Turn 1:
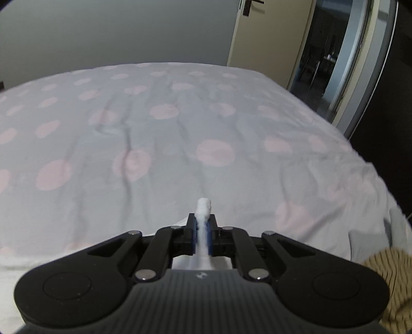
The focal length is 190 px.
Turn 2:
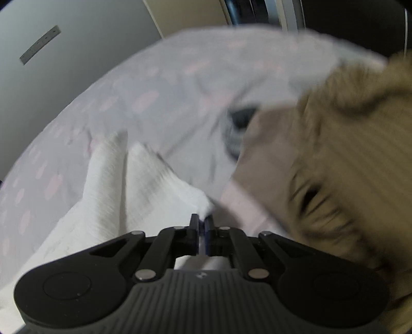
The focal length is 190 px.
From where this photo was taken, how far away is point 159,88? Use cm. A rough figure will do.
41 centimetres
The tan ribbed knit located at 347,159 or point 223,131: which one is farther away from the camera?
point 223,131
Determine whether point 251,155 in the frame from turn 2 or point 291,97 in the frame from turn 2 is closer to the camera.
point 251,155 in the frame from turn 2
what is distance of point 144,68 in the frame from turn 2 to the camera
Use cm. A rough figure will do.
56 centimetres
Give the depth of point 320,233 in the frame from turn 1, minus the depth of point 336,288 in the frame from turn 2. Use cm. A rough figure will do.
21 centimetres
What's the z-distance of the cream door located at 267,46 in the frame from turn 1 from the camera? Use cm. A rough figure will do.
135 centimetres
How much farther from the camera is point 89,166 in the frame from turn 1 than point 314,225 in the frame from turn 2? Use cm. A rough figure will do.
17 centimetres
